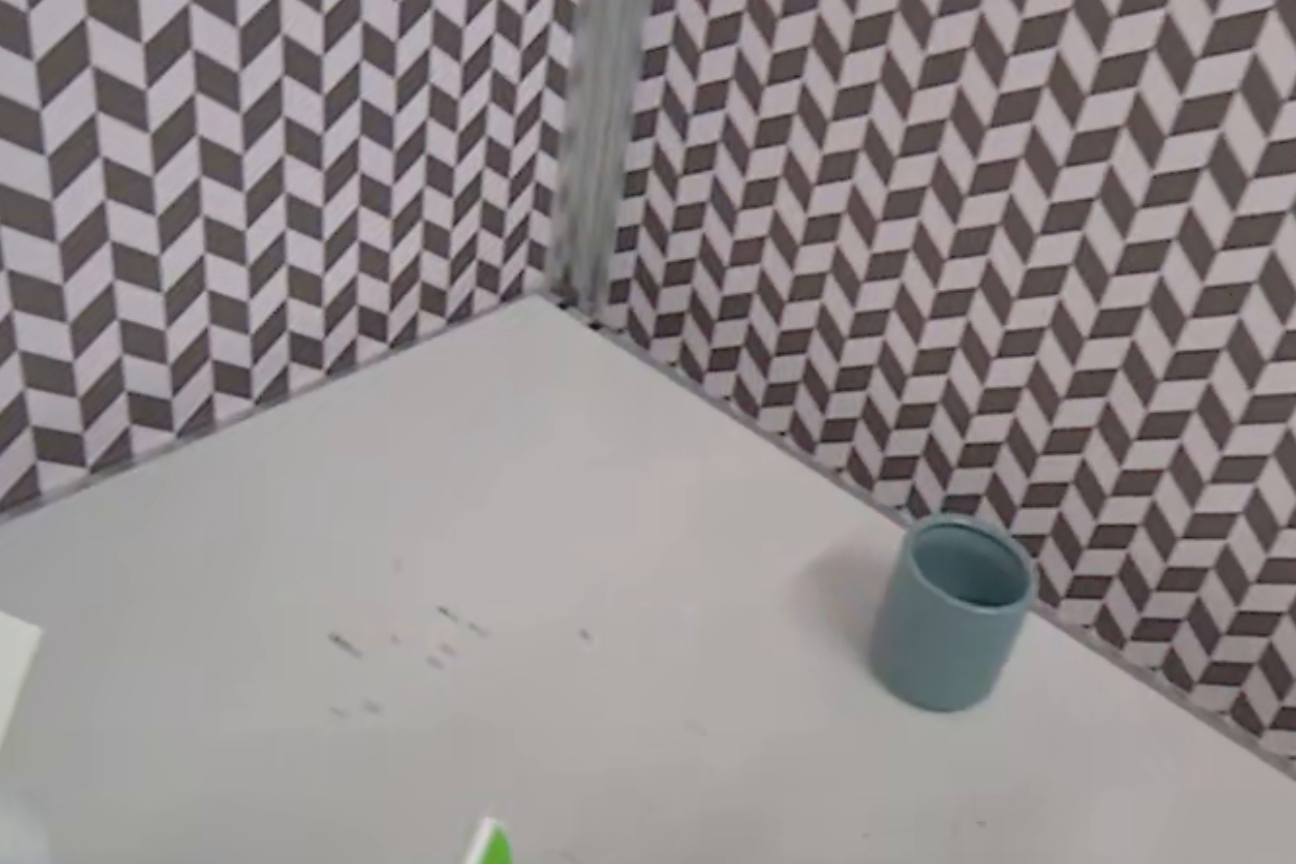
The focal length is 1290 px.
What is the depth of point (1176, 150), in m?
0.695
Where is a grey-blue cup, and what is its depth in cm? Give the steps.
Position in the image: (963, 574)
Opposite edges: (919, 706), (984, 522)
Size in the image = sqrt((984 - 919)**2 + (706 - 522)**2) = 195 px
Actual size ~ 9.8 cm
Depth = focal length * actual size / size in the image = 1290 * 9.8 / 195 = 64.8 cm
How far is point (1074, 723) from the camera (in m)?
0.715
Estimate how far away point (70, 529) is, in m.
0.628
